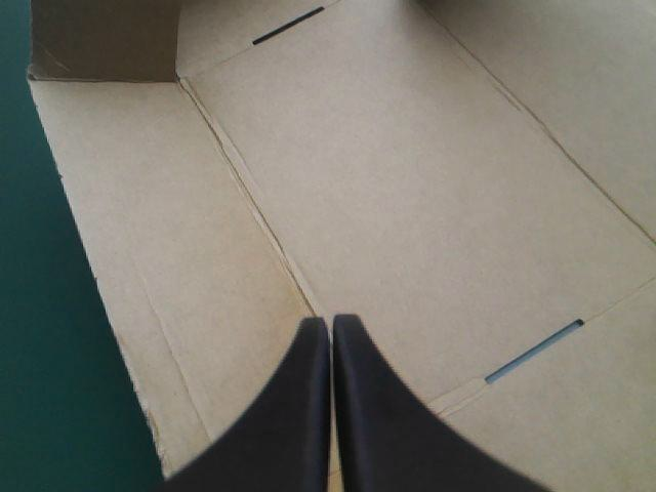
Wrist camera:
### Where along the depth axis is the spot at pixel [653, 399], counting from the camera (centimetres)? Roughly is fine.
23

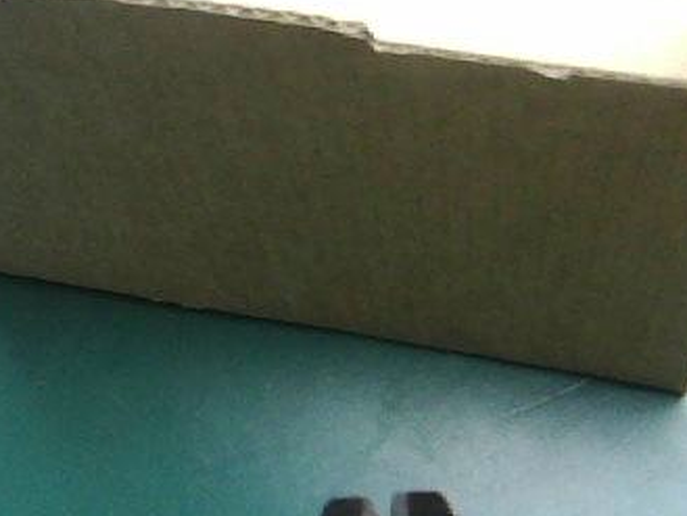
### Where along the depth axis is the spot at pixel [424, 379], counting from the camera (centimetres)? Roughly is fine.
23

